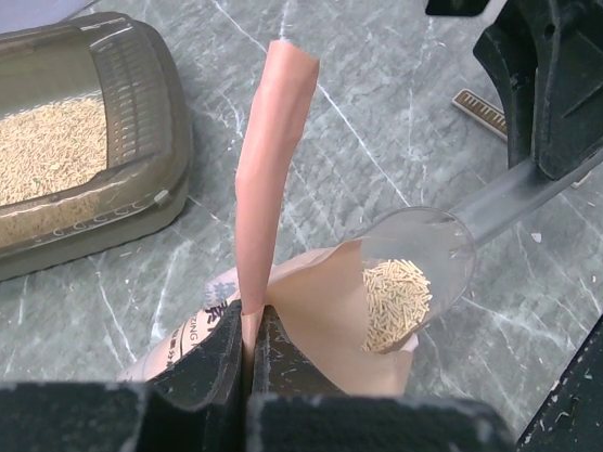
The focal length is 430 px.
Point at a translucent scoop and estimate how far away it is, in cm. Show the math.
Position in the image: (425, 237)
Edge pixels: (414, 207), (427, 322)
Size in pixels = sqrt((427 - 414)^2 + (322 - 207)^2) = 116 px
Physical size ≈ 6.0 cm
Depth = focal length * physical size / size in pixels = 430 * 6.0 / 116 = 22.2 cm
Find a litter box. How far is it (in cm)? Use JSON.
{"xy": [107, 54], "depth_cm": 42.0}
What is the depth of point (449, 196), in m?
0.398
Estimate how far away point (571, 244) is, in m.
0.365
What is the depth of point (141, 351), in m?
0.359
